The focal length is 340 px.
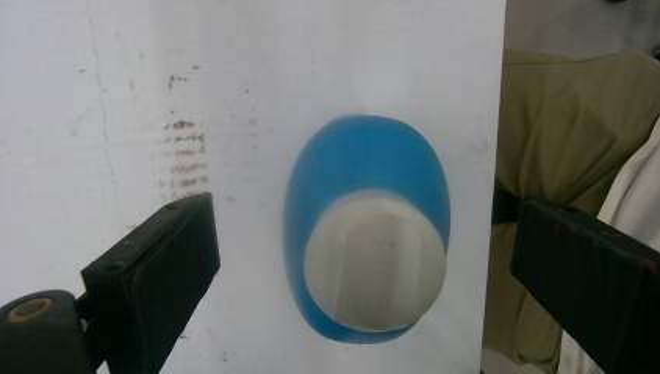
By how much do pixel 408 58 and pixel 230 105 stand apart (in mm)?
135

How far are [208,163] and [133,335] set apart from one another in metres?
0.204

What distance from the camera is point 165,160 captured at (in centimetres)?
25.3

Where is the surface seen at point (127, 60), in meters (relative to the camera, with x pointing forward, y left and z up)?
(0.241, 0.144, 0.090)

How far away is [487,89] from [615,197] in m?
0.195

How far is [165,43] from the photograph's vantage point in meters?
0.239

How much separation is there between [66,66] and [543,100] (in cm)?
42.7

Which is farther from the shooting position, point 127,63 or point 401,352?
point 401,352

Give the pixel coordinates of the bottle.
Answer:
(366,179)

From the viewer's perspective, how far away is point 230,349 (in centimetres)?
28.5

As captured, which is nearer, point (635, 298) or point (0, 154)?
point (635, 298)

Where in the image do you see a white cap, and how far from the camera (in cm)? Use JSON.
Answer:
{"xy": [376, 269], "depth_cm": 6.9}

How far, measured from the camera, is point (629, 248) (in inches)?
2.58

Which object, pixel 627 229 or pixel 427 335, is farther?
pixel 627 229

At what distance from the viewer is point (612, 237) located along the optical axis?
0.229 feet

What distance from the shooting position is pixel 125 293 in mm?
59

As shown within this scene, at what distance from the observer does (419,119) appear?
10.02 inches

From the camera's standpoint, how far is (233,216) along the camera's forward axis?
0.261m

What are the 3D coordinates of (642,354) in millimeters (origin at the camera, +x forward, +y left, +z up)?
(63, -58, -31)
